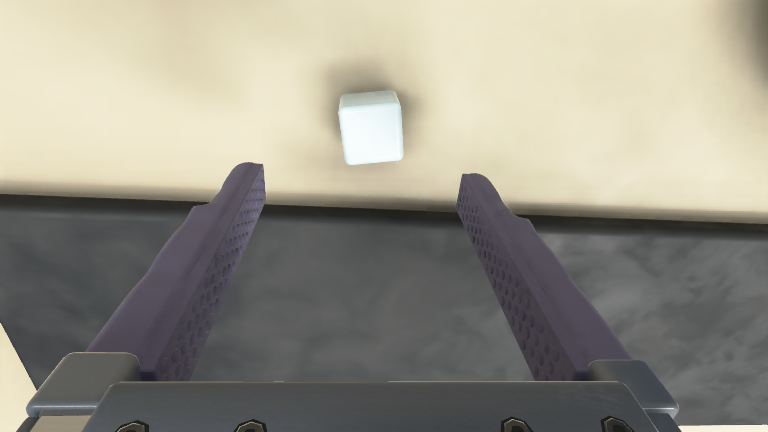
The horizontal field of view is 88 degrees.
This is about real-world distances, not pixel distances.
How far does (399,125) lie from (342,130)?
26 millimetres

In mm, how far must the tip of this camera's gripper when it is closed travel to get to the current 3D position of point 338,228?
54

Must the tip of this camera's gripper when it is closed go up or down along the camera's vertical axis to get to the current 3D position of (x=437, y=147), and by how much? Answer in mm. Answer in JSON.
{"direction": "up", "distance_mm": 25}

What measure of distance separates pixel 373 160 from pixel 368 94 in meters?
0.03

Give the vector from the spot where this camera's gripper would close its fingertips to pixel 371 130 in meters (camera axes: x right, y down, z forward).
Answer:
(0.003, -0.026, 0.012)

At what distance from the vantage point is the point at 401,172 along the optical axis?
0.725 feet

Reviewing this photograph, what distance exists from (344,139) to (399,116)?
27 mm

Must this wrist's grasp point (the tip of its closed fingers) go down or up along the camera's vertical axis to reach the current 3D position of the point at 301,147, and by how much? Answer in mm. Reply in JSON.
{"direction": "up", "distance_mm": 24}

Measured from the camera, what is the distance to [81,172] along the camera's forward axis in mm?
210

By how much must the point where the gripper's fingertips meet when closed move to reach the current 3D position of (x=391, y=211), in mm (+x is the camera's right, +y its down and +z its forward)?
(13, 10, 57)

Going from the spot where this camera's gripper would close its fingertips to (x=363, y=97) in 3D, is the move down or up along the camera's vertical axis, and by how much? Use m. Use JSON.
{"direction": "up", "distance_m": 0.043}

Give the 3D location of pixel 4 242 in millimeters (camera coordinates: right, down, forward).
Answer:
(-197, 14, 207)

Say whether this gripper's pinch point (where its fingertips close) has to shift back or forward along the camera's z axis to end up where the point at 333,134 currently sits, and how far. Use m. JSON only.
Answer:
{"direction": "forward", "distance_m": 0.040}

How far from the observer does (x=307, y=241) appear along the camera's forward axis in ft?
0.72

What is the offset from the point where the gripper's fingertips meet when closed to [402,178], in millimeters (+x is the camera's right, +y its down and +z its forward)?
(19, -9, 55)

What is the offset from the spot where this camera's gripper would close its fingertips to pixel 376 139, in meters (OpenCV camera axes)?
(0.005, -0.022, 0.014)

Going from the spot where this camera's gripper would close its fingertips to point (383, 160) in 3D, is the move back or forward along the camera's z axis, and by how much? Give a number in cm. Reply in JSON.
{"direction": "forward", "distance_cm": 2.0}

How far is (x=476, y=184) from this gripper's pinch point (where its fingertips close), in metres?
0.05

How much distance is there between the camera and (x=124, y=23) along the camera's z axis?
177mm

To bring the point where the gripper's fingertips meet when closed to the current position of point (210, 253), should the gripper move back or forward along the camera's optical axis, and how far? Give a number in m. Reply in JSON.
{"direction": "back", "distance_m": 0.063}
